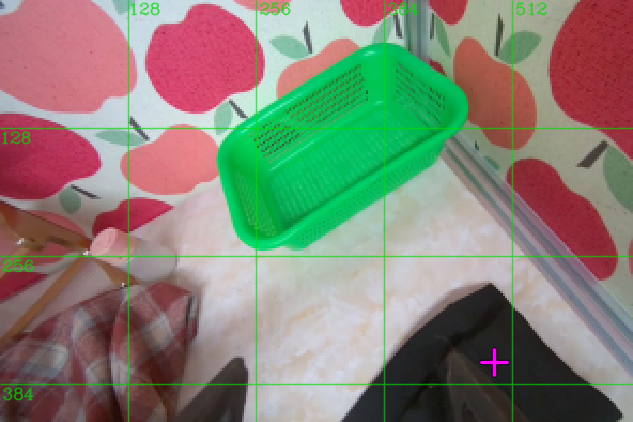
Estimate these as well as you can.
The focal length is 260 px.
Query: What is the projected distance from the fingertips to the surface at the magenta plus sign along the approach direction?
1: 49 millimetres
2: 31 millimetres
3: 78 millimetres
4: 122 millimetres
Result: 4
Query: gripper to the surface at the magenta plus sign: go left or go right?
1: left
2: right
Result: 2
